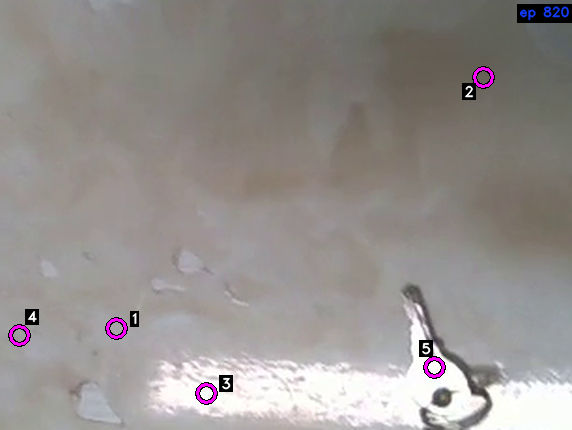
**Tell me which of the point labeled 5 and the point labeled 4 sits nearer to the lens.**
The point labeled 5

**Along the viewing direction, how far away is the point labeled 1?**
20.4 centimeters

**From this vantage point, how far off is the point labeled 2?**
15.7 centimeters

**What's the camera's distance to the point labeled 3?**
19.7 centimeters

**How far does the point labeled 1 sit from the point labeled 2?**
11.7 centimeters

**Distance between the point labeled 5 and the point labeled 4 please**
12.5 centimeters

